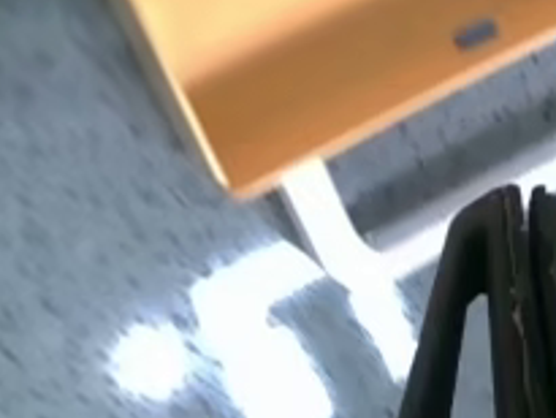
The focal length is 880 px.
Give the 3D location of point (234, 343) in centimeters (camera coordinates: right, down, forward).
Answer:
(-1.4, 4.7, 31.2)

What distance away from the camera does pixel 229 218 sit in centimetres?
30.5

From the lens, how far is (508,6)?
31.1 cm

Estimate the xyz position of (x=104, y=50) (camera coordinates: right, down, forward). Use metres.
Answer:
(-0.051, -0.048, 0.288)

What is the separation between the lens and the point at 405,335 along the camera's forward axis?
0.328 metres

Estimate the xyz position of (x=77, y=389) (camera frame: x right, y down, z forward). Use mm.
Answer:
(-64, 60, 302)

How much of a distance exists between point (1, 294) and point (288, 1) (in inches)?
5.13

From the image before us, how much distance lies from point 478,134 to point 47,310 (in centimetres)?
16.1

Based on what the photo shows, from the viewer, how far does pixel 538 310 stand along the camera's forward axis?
0.100 m

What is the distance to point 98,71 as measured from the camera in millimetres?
289

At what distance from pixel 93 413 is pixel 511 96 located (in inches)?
7.29

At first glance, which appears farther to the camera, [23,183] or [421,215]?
[421,215]

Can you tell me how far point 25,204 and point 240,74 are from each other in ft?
0.256

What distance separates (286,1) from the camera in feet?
0.978

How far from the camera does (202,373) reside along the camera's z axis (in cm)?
31.1

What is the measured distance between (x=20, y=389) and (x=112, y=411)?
0.097 feet

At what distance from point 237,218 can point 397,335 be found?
0.076 m

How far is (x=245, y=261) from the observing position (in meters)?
0.309

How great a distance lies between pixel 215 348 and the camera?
31.1cm
